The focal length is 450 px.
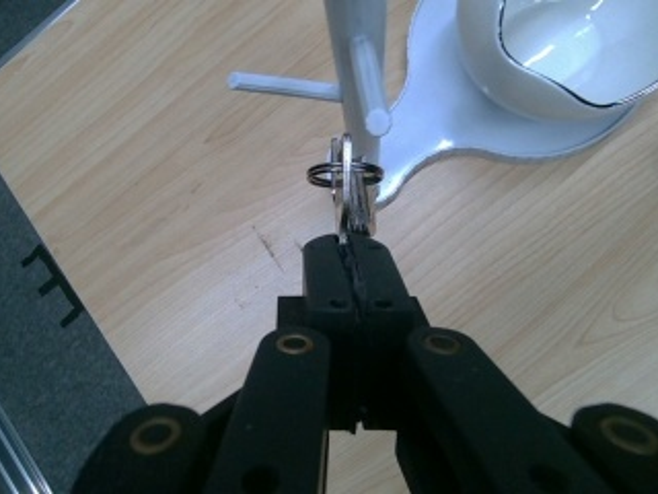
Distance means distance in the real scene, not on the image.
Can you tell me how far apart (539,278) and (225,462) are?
314 mm

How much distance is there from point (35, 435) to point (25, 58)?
941mm

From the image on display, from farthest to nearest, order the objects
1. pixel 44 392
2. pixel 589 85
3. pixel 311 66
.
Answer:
1. pixel 44 392
2. pixel 311 66
3. pixel 589 85

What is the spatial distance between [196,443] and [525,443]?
1.57 inches

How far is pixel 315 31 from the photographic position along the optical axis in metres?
0.355

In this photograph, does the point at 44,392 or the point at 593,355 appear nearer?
the point at 593,355

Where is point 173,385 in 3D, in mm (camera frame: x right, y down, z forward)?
(-119, 106, 334)

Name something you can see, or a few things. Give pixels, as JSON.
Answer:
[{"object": "keys", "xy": [354, 200]}]

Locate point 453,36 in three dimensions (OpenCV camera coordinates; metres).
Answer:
(0.090, -0.154, 0.331)

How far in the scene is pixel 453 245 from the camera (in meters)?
0.328

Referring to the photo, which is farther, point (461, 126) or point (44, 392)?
point (44, 392)

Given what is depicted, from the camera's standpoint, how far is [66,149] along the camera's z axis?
36.3 centimetres

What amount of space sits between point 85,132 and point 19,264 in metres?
0.863

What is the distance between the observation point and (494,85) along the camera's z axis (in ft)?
0.895

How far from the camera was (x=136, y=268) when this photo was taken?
1.137 ft

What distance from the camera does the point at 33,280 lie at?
1.011 meters

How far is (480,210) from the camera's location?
33.0 cm

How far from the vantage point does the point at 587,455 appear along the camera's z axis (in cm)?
5.8
